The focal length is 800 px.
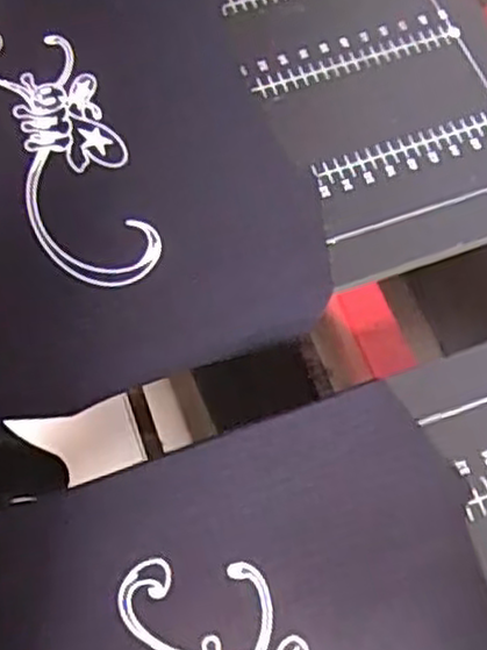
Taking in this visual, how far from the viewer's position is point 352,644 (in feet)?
1.77

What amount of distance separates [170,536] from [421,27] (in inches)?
19.79

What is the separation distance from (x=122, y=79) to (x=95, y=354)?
265 millimetres

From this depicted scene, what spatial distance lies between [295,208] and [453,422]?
20.6 cm

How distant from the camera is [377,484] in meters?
0.57

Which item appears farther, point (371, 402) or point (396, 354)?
point (396, 354)

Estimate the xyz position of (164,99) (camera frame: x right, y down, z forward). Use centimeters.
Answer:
(-7.1, -20.2, 69.7)

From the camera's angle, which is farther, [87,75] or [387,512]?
[87,75]

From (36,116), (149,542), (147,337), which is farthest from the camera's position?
(36,116)

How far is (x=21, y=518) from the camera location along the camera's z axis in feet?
1.80

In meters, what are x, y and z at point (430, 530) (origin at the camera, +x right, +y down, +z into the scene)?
(0.126, 0.137, 0.564)

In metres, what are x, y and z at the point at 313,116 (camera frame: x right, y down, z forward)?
(0.061, -0.183, 0.693)

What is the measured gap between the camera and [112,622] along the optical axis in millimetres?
534

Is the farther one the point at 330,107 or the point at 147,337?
the point at 330,107

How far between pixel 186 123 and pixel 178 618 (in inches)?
15.29

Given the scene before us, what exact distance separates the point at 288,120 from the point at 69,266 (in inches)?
9.08

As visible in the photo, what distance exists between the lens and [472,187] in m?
0.67

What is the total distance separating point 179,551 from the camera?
0.55 meters

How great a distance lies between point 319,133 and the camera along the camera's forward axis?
681mm

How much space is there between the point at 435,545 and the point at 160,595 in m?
0.18

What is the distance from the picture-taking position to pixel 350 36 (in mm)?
716

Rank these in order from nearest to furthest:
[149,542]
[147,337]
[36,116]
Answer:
[149,542]
[147,337]
[36,116]

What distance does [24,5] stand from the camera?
28.44 inches
